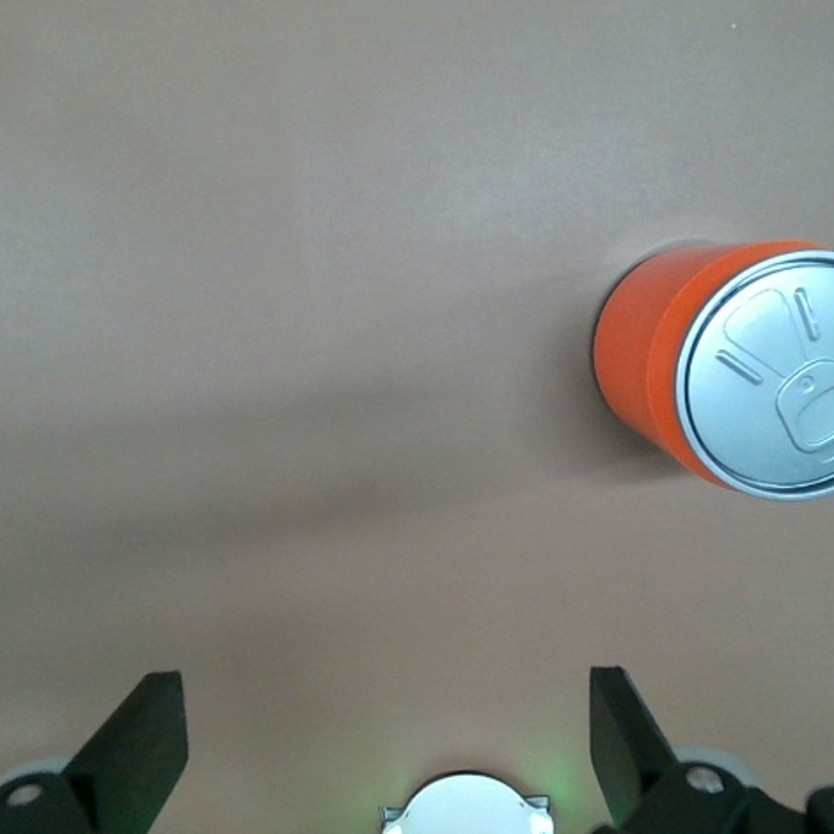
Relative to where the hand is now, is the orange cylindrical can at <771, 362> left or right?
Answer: Right.
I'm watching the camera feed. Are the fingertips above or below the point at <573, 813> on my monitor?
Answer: Above.
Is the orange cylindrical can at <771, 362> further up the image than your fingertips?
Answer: Yes.
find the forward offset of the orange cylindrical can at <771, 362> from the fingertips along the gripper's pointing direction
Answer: 27.9 centimetres.
